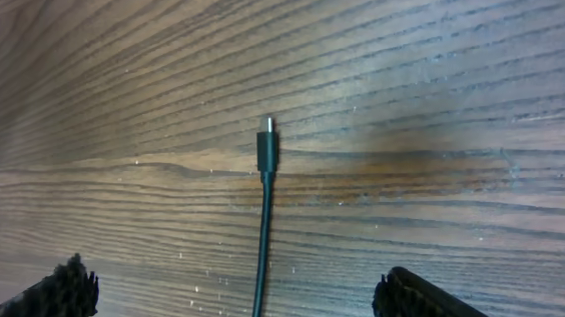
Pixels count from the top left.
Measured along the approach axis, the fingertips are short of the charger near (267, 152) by 7.9cm.
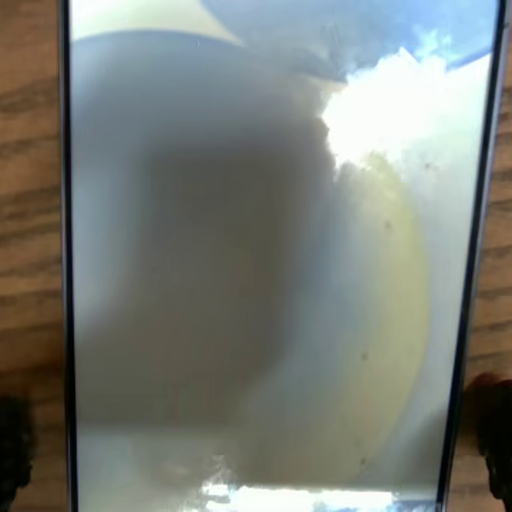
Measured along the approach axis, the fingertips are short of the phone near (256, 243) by 0.5cm.
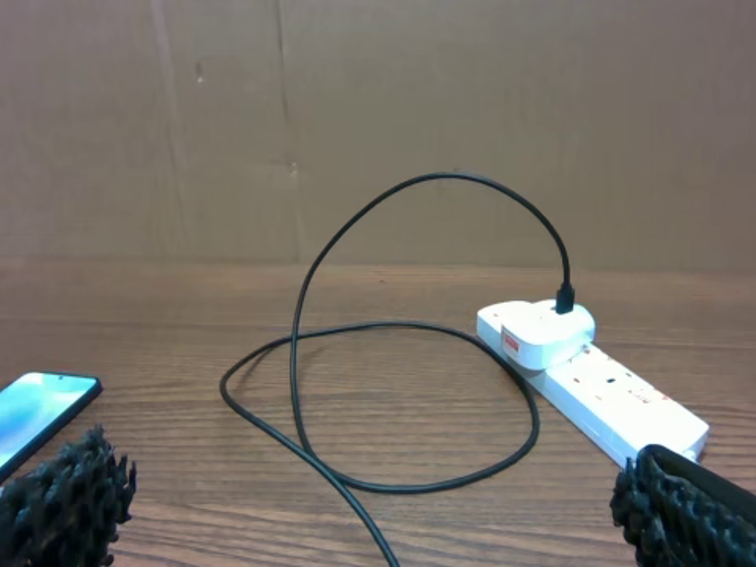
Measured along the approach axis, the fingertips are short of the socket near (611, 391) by 22.3cm.
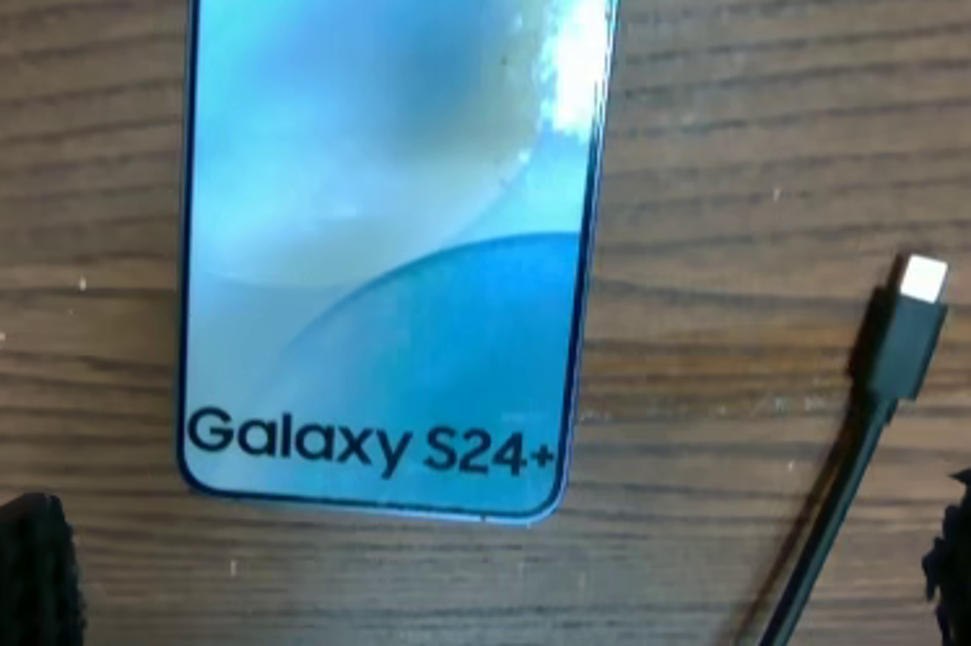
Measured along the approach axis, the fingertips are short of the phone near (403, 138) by 7.2cm.
